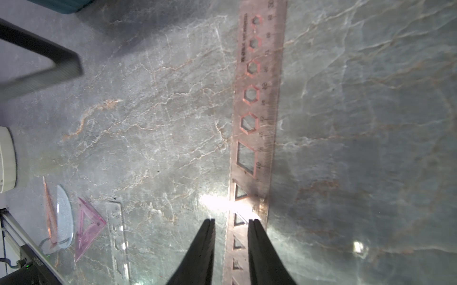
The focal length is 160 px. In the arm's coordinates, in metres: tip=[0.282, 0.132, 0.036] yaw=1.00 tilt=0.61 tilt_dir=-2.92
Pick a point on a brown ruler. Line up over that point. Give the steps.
Brown ruler: pixel (262, 14)
Going straight down, the gripper lands at: (248, 207)
Gap right in the image ≈ 0.011 m
Gap up in the image ≈ 0.129 m
Image right, in the arm's axes = (cos(yaw), sin(yaw)) = (cos(1.00), sin(1.00)) = (0.540, 0.841)
Image up, in the arm's axes = (-sin(yaw), cos(yaw)) = (-0.841, 0.540)
Move = gap right × image right + gap up × image up = 0.011 × (0.540, 0.841) + 0.129 × (-0.841, 0.540) = (-0.103, 0.079) m
Goal = tip + move = (0.282, 0.132) + (-0.103, 0.079) = (0.179, 0.211) m
Distance to move = √((-0.103)² + 0.079²) = 0.130 m
Lined up before the move (within 0.02 m)? 0.130 ≥ 0.02, so no
